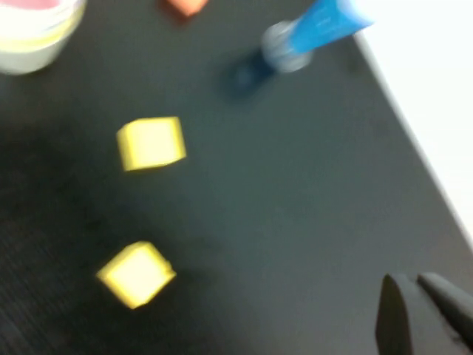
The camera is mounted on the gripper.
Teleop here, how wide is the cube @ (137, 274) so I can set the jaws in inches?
2.0 inches
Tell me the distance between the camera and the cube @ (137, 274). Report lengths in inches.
14.8 inches
